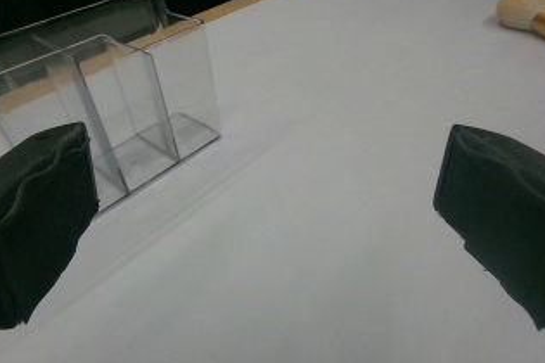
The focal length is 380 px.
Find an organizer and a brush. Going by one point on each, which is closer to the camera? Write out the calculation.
Organizer: at (104, 66), depth ≈ 19.7 cm
Brush: at (530, 11), depth ≈ 35.0 cm
Comparison: 19.7 < 35.0
Closer: organizer
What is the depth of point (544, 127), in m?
0.249
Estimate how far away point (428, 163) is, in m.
0.234
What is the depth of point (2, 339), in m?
0.170
